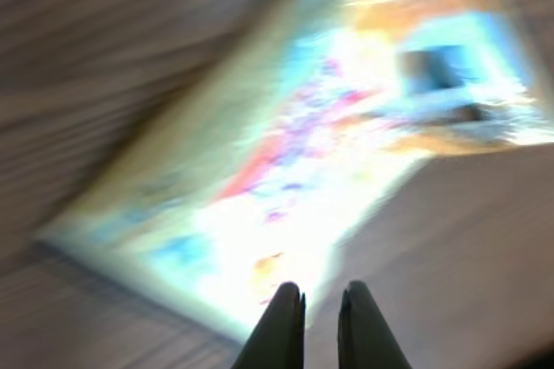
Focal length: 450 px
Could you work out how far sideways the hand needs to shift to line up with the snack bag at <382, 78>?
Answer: right: 1.4 inches
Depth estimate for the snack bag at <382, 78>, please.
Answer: 8.9 inches
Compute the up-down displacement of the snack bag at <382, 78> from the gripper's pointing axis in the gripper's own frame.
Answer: up: 0.2 inches
